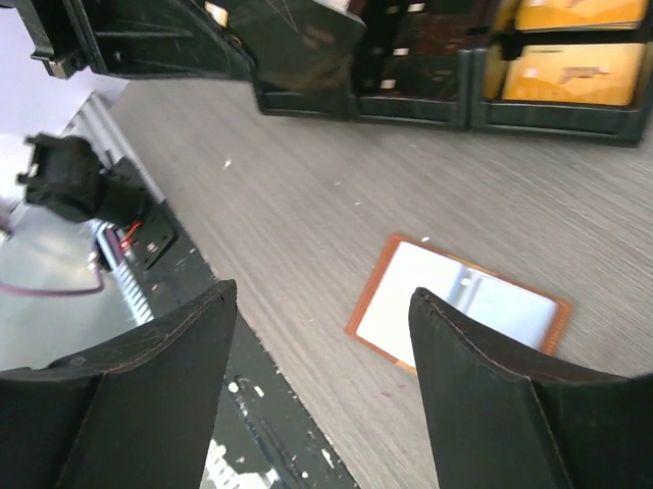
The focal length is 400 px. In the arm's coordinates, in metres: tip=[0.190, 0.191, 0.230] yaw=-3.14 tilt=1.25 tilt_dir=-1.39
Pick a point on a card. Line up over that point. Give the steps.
Card: at (576, 73)
Spot straight below the gripper: (445, 340)
Gap right in the picture ≈ 0.129 m
Gap up in the picture ≈ 0.208 m
Picture right, in the arm's axes = (cos(yaw), sin(yaw)) = (cos(-3.14), sin(-3.14)) = (-1.000, -0.002)
Picture up, in the arm's axes = (-sin(yaw), cos(yaw)) = (0.002, -1.000)
Move = gap right × picture right + gap up × picture up = 0.129 × (-1.000, -0.002) + 0.208 × (0.002, -1.000) = (-0.129, -0.208) m
Target = tip + move = (0.190, 0.191) + (-0.129, -0.208) = (0.061, -0.017) m
Distance to move = √((-0.129)² + (-0.208)²) = 0.245 m
Lined up already (within 0.02 m)? 0.245 ≥ 0.02, so no
